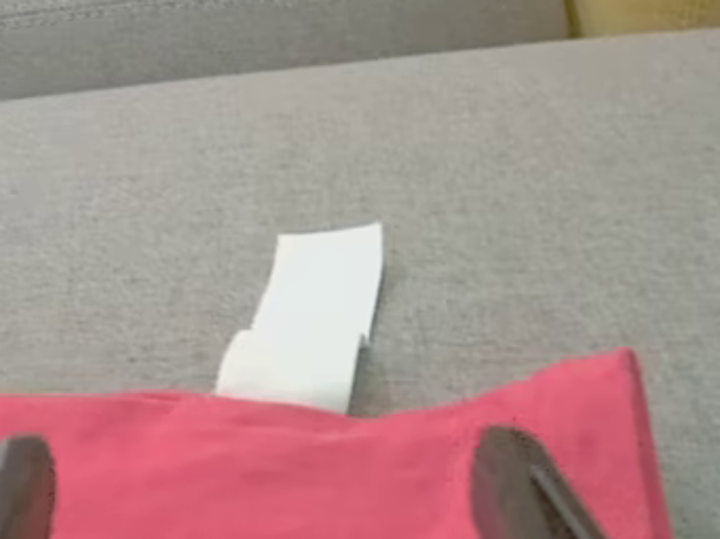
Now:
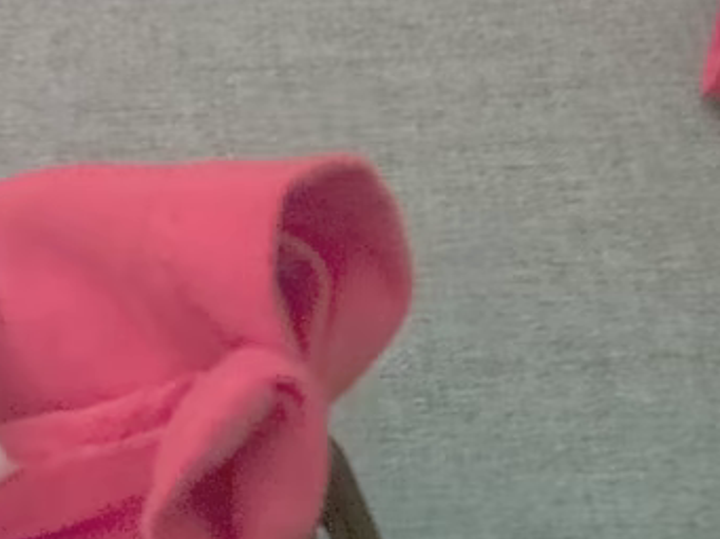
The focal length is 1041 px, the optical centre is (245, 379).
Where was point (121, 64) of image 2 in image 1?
hidden
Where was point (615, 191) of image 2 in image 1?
out of view
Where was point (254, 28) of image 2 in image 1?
out of view
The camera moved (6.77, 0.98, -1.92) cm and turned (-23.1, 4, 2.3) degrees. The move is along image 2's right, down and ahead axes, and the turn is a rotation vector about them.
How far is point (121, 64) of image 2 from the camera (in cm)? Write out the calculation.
In image 1: hidden, so can't triangulate
Depth by eye: about 19.6 cm
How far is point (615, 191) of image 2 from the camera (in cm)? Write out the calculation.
In image 1: out of view, so can't triangulate
Depth by eye: about 18.0 cm
